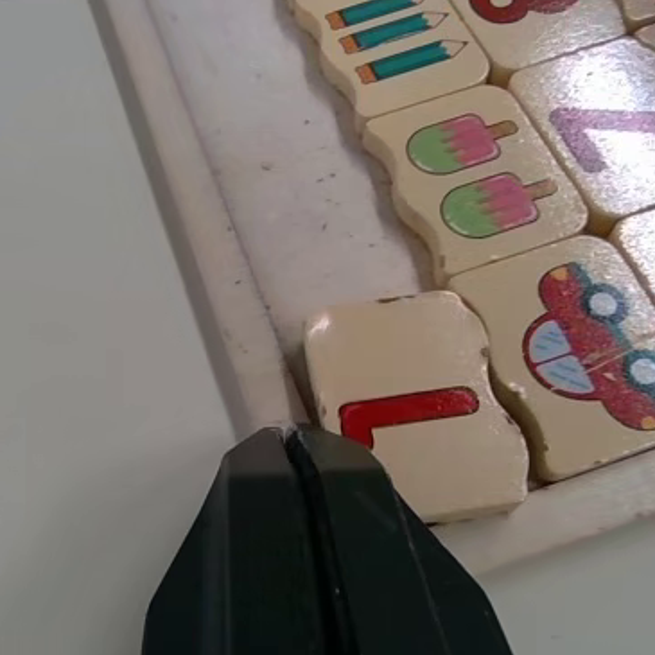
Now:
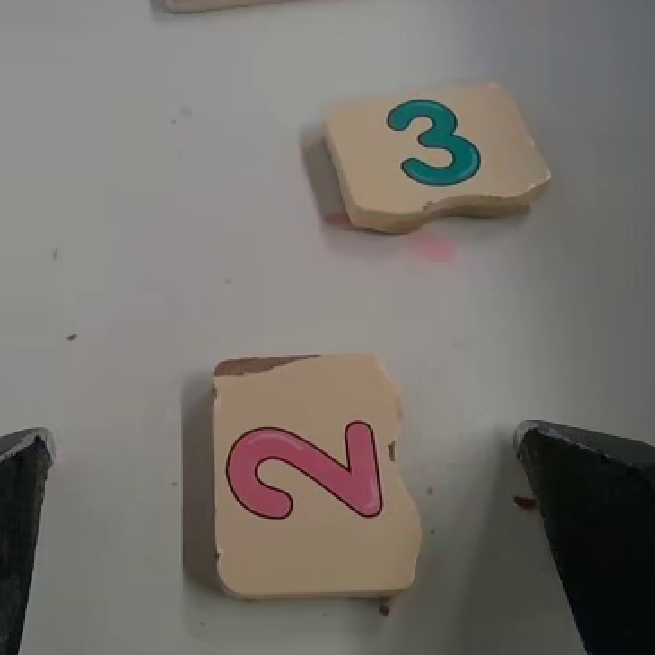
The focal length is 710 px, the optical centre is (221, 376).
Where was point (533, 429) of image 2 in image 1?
on the gripper
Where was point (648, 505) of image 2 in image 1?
on the gripper
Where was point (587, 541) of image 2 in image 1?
on the gripper
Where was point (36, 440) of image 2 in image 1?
on the gripper
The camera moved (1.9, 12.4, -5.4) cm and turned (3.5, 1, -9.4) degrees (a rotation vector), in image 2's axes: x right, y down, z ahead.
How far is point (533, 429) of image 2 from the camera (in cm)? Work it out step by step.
Same point in image 1: it moves with the camera, so can't triangulate
Depth ≈ 9.8 cm
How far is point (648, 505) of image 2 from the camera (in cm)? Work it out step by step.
Same point in image 1: it moves with the camera, so can't triangulate
Depth ≈ 7.3 cm
